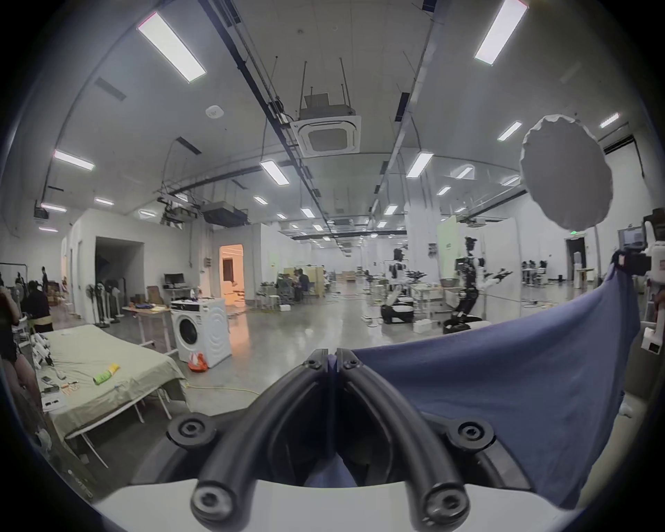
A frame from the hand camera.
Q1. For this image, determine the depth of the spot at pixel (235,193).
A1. Depth: 7.33m.

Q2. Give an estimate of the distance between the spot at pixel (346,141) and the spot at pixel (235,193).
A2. Estimated: 6.28m.

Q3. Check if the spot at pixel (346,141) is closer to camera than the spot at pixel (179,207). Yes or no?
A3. Yes.

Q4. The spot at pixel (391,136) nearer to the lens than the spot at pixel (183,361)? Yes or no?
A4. No.

